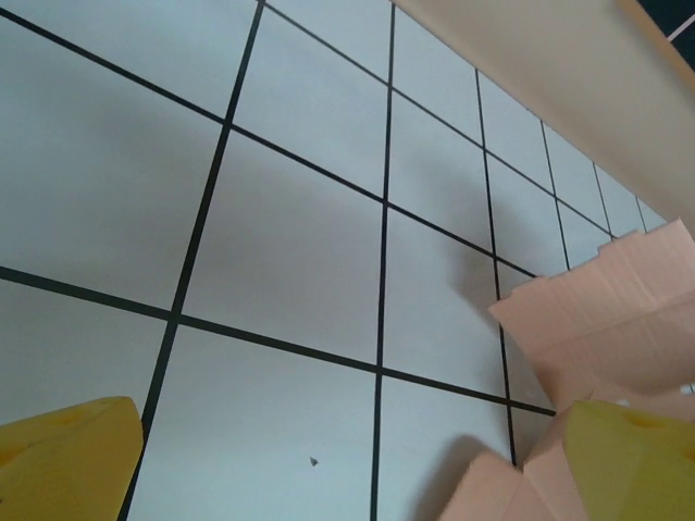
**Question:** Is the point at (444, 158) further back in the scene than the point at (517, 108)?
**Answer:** no

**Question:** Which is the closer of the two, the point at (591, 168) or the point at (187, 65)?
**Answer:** point at (187, 65)

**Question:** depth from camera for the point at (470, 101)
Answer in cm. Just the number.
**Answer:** 36.7

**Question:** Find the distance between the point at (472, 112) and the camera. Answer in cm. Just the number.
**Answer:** 36.2

